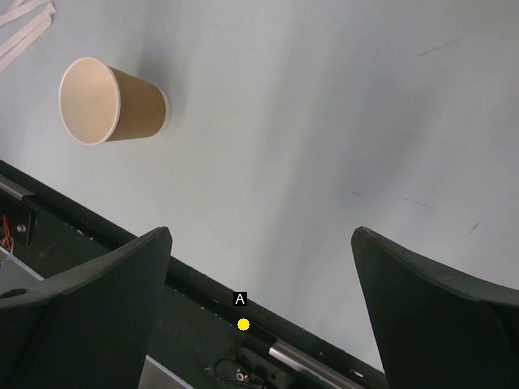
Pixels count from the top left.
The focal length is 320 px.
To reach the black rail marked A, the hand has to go left.
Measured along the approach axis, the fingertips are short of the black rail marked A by 0.041 metres.
